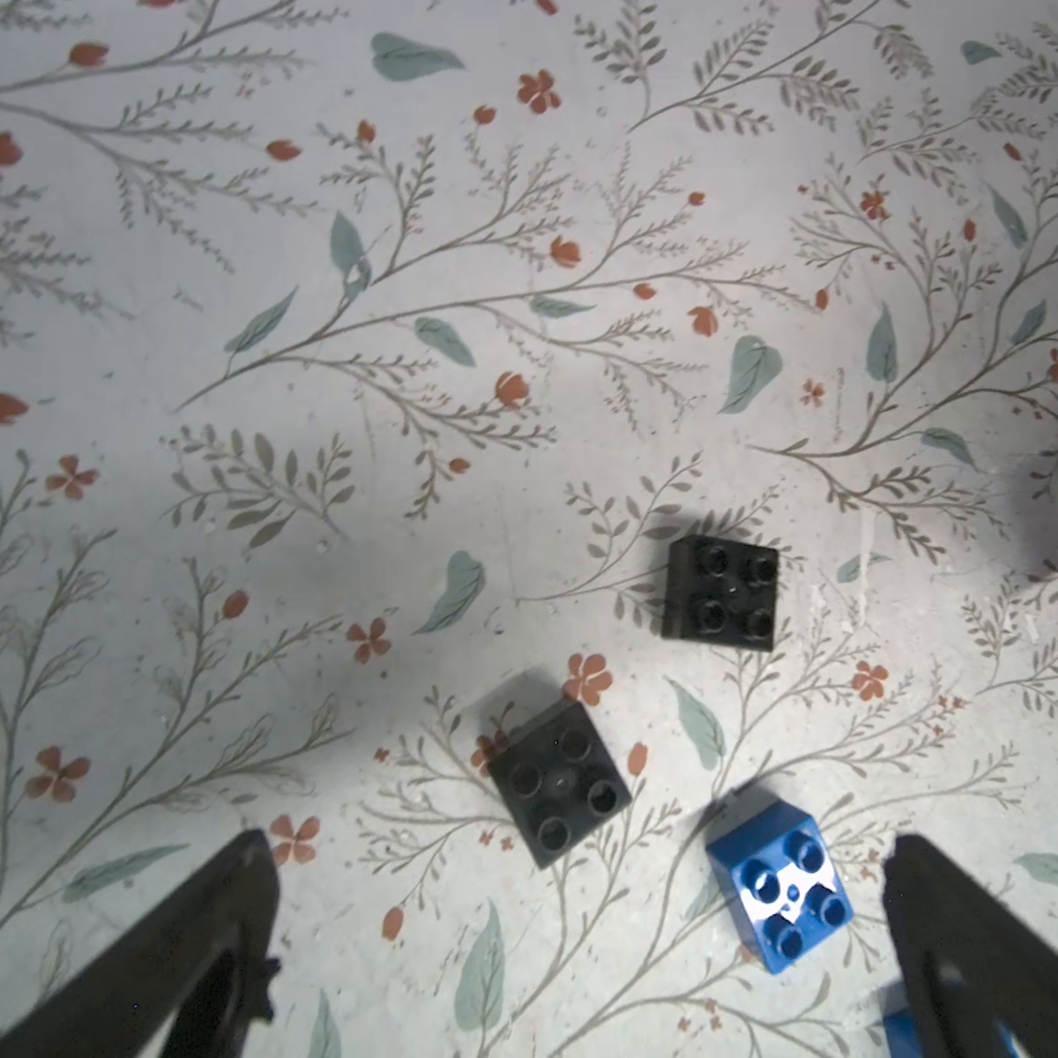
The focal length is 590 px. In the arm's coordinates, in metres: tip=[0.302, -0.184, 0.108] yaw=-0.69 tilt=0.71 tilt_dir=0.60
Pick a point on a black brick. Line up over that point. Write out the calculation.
Black brick: pixel (555, 795)
Where the gripper would land: (538, 780)
Error right in the picture ≈ 0.005 m
Error up in the picture ≈ -0.005 m
Picture right, in the arm's axes = (cos(yaw), sin(yaw)) = (cos(-0.69), sin(-0.69)) = (0.771, -0.637)
Picture up, in the arm's axes = (-sin(yaw), cos(yaw)) = (0.637, 0.771)
Move = error right * picture right + error up * picture up = 0.005 * (0.771, -0.637) + (-0.005) * (0.637, 0.771) = (0.001, -0.007) m
New position = tip + move = (0.302, -0.184) + (0.001, -0.007) = (0.303, -0.191) m
Length of the move = sqrt(0.001^2 + (-0.007)^2) = 0.007 m
Lined up already (within 0.02 m)? 0.007 < 0.02, so yes
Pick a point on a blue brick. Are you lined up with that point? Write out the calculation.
Blue brick: pixel (780, 883)
Where the gripper would land: (538, 780)
Error right in the picture ≈ 0.072 m
Error up in the picture ≈ -0.030 m
Picture right, in the arm's axes = (cos(yaw), sin(yaw)) = (cos(-0.69), sin(-0.69)) = (0.771, -0.637)
Picture up, in the arm's axes = (-sin(yaw), cos(yaw)) = (0.637, 0.771)
Move = error right * picture right + error up * picture up = 0.072 * (0.771, -0.637) + (-0.030) * (0.637, 0.771) = (0.036, -0.069) m
New position = tip + move = (0.302, -0.184) + (0.036, -0.069) = (0.338, -0.253) m
Length of the move = sqrt(0.036^2 + (-0.069)^2) = 0.078 m
Lined up (within 0.02 m)? 0.078 >= 0.02, so no
